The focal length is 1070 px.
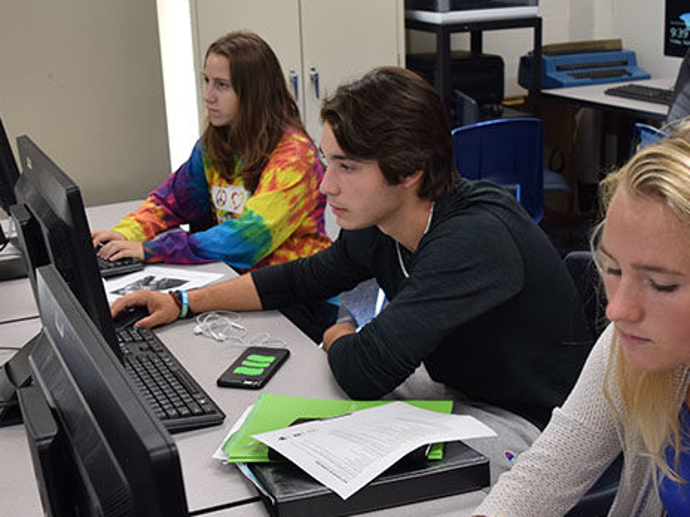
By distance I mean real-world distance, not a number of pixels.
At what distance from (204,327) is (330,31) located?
2.25 m

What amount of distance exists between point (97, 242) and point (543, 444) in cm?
165

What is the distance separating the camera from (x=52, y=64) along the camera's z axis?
333cm

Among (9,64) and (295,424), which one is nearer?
(295,424)

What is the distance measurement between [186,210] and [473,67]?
7.47ft

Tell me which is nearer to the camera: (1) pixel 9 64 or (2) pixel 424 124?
(2) pixel 424 124

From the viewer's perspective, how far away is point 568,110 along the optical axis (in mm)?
5309

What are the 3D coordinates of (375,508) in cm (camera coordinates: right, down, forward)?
(4, 33, 142)

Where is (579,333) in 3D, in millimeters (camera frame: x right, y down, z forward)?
(408, 132, 1909)

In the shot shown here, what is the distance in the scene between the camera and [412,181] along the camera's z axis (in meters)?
1.87

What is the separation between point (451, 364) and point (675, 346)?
30.4 inches

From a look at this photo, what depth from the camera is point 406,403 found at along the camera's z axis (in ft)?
5.36

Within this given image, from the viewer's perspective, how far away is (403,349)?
68.5 inches

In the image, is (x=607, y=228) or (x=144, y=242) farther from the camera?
(x=144, y=242)

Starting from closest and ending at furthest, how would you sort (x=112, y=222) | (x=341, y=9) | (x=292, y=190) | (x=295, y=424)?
(x=295, y=424) < (x=292, y=190) < (x=112, y=222) < (x=341, y=9)

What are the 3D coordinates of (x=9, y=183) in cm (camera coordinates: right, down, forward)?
(-73, -16, 229)

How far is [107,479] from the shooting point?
791mm

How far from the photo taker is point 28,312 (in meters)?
2.39

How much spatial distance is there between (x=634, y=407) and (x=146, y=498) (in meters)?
0.73

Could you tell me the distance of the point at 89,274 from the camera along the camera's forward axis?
140cm

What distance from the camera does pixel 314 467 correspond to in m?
1.43

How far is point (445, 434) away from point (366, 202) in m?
0.54

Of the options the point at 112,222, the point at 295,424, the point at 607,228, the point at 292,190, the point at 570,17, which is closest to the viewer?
the point at 607,228
